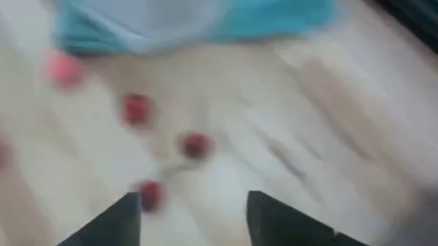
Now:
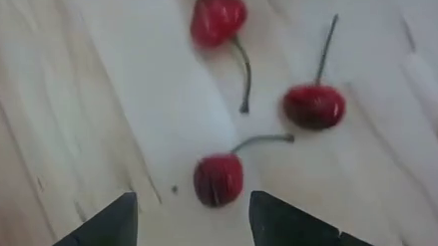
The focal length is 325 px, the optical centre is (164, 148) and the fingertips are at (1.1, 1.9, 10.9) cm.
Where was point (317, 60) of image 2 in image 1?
[196, 123]
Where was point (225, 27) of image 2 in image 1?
[138, 112]
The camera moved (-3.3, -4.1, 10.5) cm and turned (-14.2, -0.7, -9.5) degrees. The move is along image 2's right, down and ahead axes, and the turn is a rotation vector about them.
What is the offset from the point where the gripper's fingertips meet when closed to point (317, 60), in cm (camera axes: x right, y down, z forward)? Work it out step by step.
Match in image 1: (196, 123)
Lens distortion: small
Corrected for the turn = (196, 123) rotated by (14.2, 0.7, 9.5) degrees = (213, 45)
Parallax in x = 213 − 317 = -104 px
Pixels from centre = 213 − 164 = 49 px
Depth = (focal length × move right − pixels from centre × move ahead) ÷ parallax = (325 × (-3.3) − 49 × 10.5) ÷ (-104) = (-1072.5 − 514.5) ÷ (-104) = -1587 ÷ (-104) = 15.3 cm
Right of the camera ≈ 7.3 cm
Down from the camera ≈ -4.2 cm
From the fingertips = (right, down, depth) − fingertips = (7.3, -4.2, 15.3) − (1.1, 1.9, 10.9) = (6.2, -6.1, 4.4) cm
Between the fingers? no
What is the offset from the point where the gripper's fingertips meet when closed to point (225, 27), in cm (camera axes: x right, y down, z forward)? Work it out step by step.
Match in image 1: (138, 112)
Lens distortion: small
Corrected for the turn = (138, 112) rotated by (14.2, 0.7, 9.5) degrees = (154, 23)
Parallax in x = 154 − 225 = -71 px
Pixels from centre = 154 − 164 = -10 px
Depth = (focal length × move right − pixels from centre × move ahead) ÷ parallax = (325 × (-3.3) − (-10) × 10.5) ÷ (-71) = (-1072.5 − (-105)) ÷ (-71) = -967.5 ÷ (-71) = 13.6 cm
Right of the camera = (x − centre x) × depth ÷ focal length = (225 − 164) × 13.6 ÷ 325 = 2.6 cm
Down from the camera = (y − centre y) × depth ÷ focal length = (27 − 148) × 13.6 ÷ 325 = -5.1 cm
From the fingertips = (right, down, depth) − fingertips = (2.6, -5.1, 13.6) − (1.1, 1.9, 10.9) = (1.5, -7.0, 2.7) cm
Between the fingers? no
